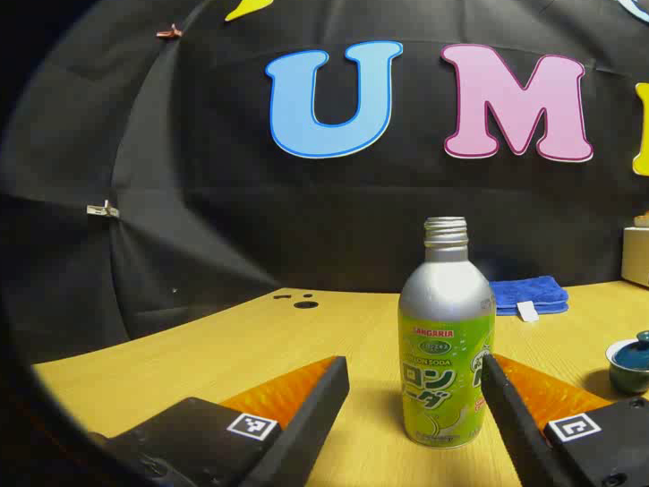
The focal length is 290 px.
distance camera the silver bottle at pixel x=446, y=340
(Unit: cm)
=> around 14.4 centimeters
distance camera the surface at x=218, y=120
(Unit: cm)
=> around 68.4 centimeters
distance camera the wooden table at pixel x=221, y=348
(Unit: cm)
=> around 42.1 centimeters
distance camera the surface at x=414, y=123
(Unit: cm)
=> around 53.7 centimeters
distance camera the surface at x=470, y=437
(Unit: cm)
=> around 15.3 centimeters
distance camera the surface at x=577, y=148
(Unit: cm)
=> around 41.6 centimeters
